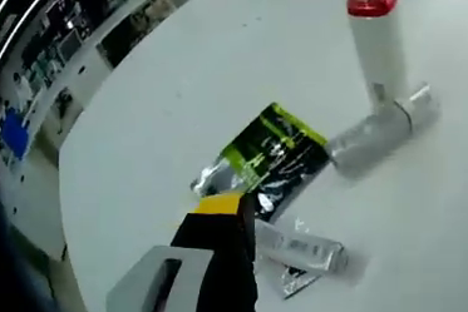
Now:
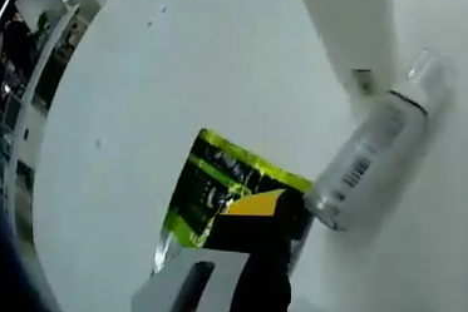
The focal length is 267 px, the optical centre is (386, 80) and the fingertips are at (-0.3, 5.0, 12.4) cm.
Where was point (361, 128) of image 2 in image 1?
[371, 117]
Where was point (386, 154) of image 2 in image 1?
[379, 133]
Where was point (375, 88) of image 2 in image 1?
[385, 97]
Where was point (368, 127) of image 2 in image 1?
[376, 118]
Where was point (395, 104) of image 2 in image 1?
[394, 109]
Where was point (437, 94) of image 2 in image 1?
[422, 111]
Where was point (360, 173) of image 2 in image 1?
[362, 140]
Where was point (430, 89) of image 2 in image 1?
[418, 107]
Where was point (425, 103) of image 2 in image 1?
[412, 114]
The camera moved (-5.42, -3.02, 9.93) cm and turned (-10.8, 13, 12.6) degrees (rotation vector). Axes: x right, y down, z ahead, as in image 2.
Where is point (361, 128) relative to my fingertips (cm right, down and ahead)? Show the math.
Match in image 1: (371, 117)
Lens distortion: small
Without the rotation = (371, 117) rotated by (10.8, -13, -12.6) degrees = (312, 76)
Disparity in y = 76 - 128 = -52 px
Pixels from centre = 76 - 80 = -4 px
Depth = (focal length * move down - pixels from centre * move ahead) / disparity = (267 * (-3.02) - (-4) * 9.93) / (-52) = (-806.34 - (-39.72)) / (-52) = -766.62 / (-52) = 14.7 cm
Right of the camera = (x - centre x) * depth / focal length = (361 - 386) * 14.7 / 267 = -1.4 cm
Down from the camera = (y - centre y) * depth / focal length = (128 - 80) * 14.7 / 267 = 2.6 cm
Offset = (right, down, depth) - fingertips = (-1.4, 2.6, 14.7) - (-0.3, 5.0, 12.4) = (-1.1, -2.4, 2.3) cm
Between the fingers? no
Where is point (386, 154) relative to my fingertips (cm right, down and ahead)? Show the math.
Match in image 1: (379, 133)
Lens distortion: small
Without the rotation = (379, 133) rotated by (10.8, -13, -12.6) degrees = (325, 90)
Disparity in y = 90 - 154 = -64 px
Pixels from centre = 90 - 80 = 10 px
Depth = (focal length * move down - pixels from centre * move ahead) / disparity = (267 * (-3.02) - 10 * 9.93) / (-64) = (-806.34 - 99.3) / (-64) = -905.64 / (-64) = 14.2 cm
Right of the camera = (x - centre x) * depth / focal length = (386 - 386) * 14.2 / 267 = 0.0 cm
Down from the camera = (y - centre y) * depth / focal length = (154 - 80) * 14.2 / 267 = 3.9 cm
Offset = (right, down, depth) - fingertips = (0.0, 3.9, 14.2) - (-0.3, 5.0, 12.4) = (0.3, -1.1, 1.8) cm
Between the fingers? no
